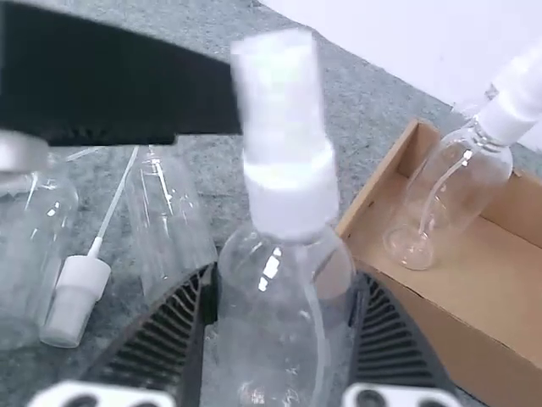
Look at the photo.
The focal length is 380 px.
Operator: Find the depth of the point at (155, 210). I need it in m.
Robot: 0.254
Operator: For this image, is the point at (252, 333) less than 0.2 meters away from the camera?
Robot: Yes
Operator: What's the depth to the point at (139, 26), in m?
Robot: 0.413
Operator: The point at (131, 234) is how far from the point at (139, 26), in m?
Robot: 0.279
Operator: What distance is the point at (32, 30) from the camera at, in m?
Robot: 0.073
